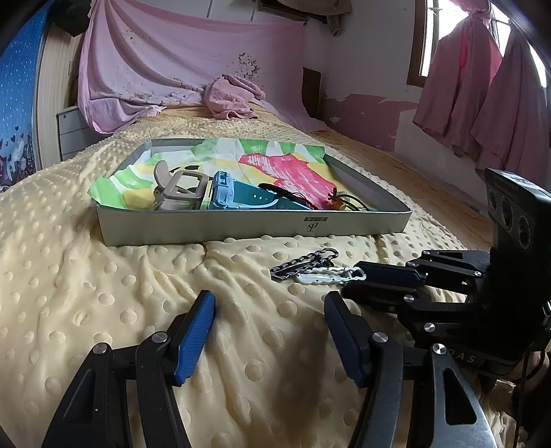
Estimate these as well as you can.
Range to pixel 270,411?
2.8 inches
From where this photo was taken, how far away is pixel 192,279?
5.0 inches
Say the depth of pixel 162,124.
26.0 inches
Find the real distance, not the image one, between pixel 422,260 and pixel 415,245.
3.6 inches
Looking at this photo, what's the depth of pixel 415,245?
8.8 inches
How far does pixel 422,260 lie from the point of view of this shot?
5.8 inches
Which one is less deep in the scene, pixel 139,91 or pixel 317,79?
Pixel 139,91
